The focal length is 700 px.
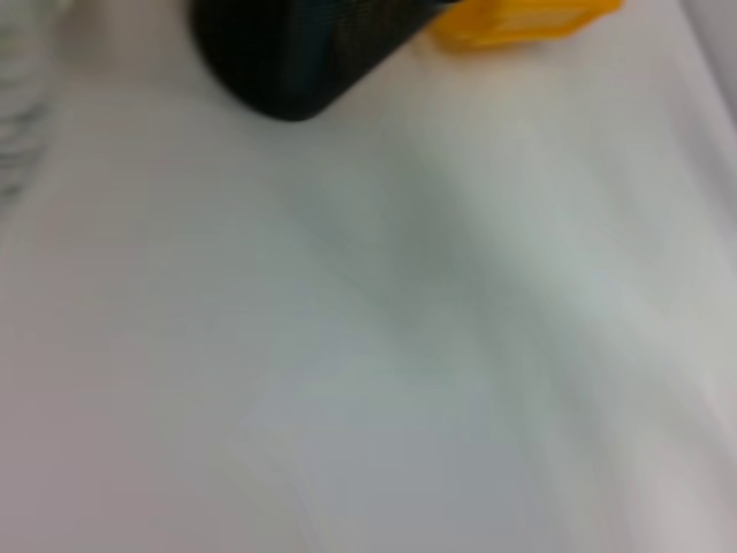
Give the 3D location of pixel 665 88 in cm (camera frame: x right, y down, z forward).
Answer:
(25.1, -15.8, 58.5)

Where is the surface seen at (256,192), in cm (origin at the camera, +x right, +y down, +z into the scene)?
(-4.5, -3.7, 30.3)

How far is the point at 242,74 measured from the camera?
0.31 metres

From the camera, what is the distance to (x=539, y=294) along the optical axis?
0.41 m

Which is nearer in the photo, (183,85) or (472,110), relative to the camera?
(183,85)

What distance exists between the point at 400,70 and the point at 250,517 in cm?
24.6

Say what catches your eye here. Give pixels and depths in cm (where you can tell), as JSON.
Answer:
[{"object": "black mesh pen holder", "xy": [289, 59]}, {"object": "yellow bin", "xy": [518, 17], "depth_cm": 37.8}]

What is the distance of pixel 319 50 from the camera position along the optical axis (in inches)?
11.37

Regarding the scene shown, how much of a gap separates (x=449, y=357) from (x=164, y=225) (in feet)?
0.51

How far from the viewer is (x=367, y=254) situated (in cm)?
33.3

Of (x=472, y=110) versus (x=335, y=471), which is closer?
(x=335, y=471)

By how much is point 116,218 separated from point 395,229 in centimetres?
14.0

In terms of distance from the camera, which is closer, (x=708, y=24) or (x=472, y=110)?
(x=472, y=110)

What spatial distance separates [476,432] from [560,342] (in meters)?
0.09

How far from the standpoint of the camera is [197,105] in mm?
297

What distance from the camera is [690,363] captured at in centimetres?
49.2

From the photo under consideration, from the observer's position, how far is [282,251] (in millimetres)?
302

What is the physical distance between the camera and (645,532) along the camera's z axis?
408mm
